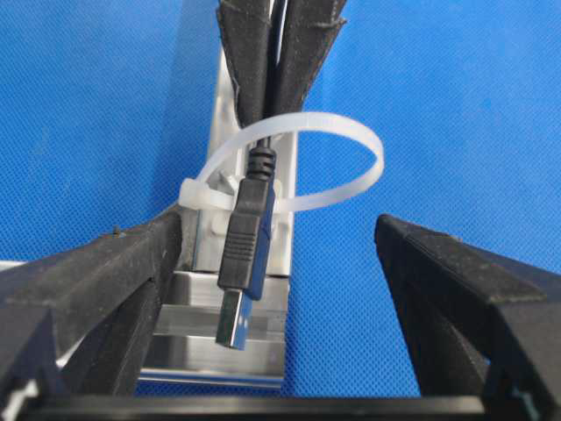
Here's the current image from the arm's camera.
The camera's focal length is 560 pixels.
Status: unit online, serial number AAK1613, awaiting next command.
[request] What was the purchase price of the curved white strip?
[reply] The photo cannot show its price.
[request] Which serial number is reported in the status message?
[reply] AAK1613
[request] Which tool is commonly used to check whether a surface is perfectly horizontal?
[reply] A spirit level.
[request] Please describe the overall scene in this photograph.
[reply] Dark gripper parts enter from the top and the lower edges of the view, around a slender black tool-like piece with a lighter tip. A curved, translucent white strip loops around it, and metallic silver parts lie behind and below. The background is a plain blue surface.
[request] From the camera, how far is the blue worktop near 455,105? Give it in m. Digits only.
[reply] 0.223
